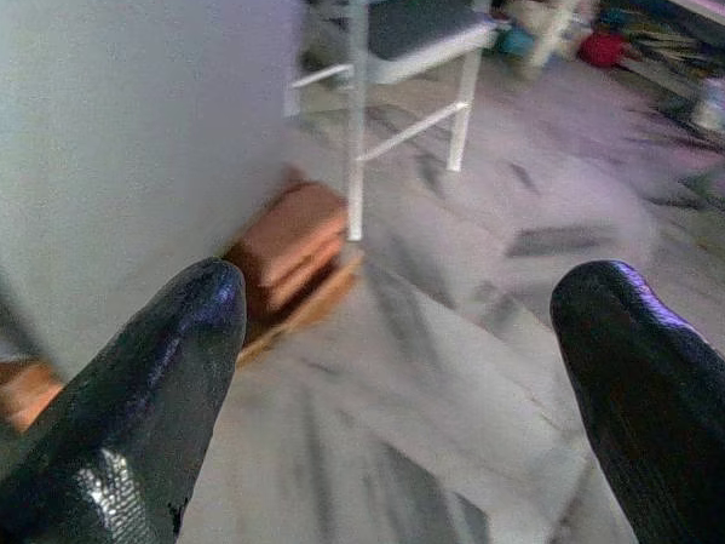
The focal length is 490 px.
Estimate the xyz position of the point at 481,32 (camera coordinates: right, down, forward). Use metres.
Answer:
(0.241, -0.486, 0.992)

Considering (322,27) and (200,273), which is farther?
(322,27)

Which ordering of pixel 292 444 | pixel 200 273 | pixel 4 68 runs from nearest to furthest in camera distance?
pixel 200 273
pixel 4 68
pixel 292 444

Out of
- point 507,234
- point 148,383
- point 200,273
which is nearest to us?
point 148,383

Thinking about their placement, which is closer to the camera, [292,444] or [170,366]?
[170,366]

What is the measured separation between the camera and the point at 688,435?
65 millimetres

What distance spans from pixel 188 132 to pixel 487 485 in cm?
71.2

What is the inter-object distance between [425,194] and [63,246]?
909 mm

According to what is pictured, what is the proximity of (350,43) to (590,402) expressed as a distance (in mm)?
824

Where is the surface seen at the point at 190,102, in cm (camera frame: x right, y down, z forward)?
(-17.6, -17.4, 49.9)

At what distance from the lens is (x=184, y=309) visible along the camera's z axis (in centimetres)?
7.7

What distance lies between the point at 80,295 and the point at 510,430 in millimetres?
728

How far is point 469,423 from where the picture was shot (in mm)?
879

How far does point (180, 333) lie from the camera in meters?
0.073

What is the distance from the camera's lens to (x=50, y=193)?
400 mm

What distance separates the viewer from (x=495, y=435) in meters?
0.877

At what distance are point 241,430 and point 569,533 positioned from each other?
0.565 meters

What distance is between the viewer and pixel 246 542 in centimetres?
70.7

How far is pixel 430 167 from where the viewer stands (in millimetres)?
1292

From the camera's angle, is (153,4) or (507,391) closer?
(153,4)

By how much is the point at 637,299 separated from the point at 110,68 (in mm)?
429

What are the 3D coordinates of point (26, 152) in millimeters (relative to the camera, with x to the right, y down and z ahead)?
(-251, -90, 362)

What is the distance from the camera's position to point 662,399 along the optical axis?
0.070 meters
